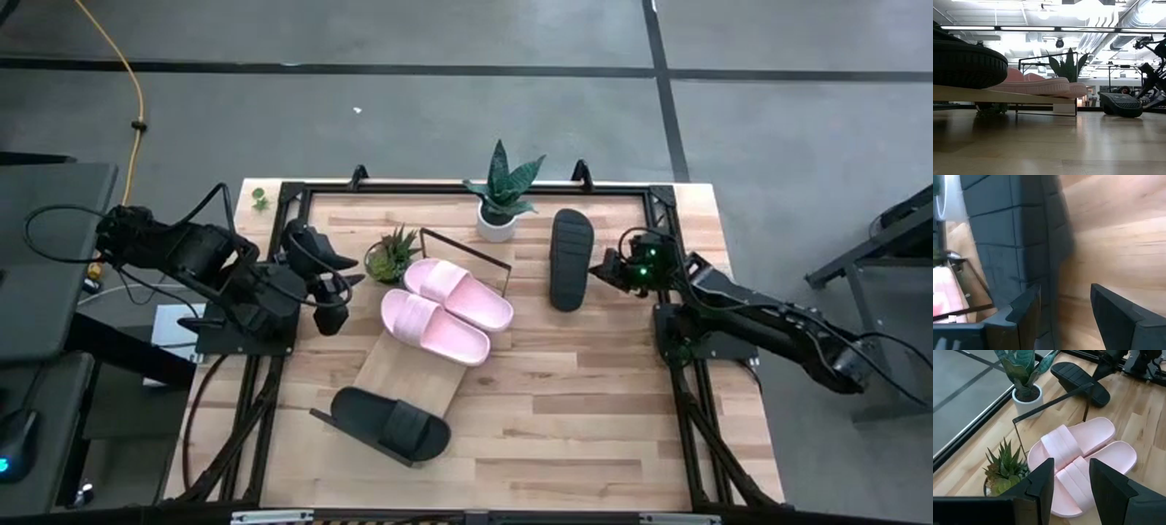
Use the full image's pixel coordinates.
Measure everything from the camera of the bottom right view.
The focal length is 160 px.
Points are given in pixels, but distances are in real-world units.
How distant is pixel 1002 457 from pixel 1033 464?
7.3cm

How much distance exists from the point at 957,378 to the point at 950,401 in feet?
1.297

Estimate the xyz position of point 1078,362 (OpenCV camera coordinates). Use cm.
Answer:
(13.3, -34.2, 71.4)

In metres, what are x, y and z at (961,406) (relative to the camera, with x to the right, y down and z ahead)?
(-1.004, -0.356, 1.852)

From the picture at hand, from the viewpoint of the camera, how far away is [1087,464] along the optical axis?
337mm

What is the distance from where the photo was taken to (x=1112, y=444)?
1.282 ft

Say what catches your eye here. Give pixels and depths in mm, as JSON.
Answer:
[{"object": "pink slides", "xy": [1078, 454], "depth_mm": 351}]

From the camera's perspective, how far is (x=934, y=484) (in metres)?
0.437

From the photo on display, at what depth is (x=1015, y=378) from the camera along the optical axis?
0.404 m

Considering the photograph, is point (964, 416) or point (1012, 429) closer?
point (1012, 429)

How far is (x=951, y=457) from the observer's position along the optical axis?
1.571ft

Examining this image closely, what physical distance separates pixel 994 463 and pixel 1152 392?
0.629m

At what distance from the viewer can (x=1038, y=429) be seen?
521mm

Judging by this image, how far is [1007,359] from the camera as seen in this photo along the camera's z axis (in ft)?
1.224

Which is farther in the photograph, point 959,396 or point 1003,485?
point 959,396

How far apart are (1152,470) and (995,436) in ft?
1.599

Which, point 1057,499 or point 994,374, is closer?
point 1057,499

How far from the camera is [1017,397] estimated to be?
1.634ft
